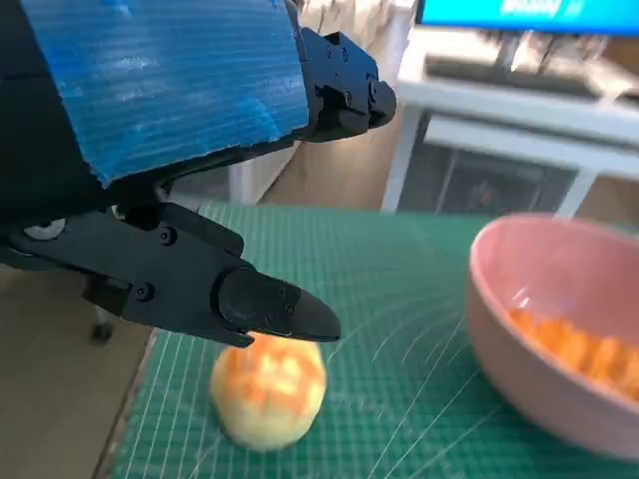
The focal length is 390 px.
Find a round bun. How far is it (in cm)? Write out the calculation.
Location: (267, 388)
Edge pixels: (209, 383), (320, 402)
Size in pixels = sqrt((320 - 209)^2 + (402 - 383)^2) = 113 px
Actual size ≈ 7.0 cm
Distance = focal length * actual size / size in pixels = 390 * 7.0 / 113 = 24.2 cm
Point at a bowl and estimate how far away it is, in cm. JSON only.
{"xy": [540, 263], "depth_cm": 33.0}
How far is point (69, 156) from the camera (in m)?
0.05
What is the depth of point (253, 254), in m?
0.39
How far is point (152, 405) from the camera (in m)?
0.25
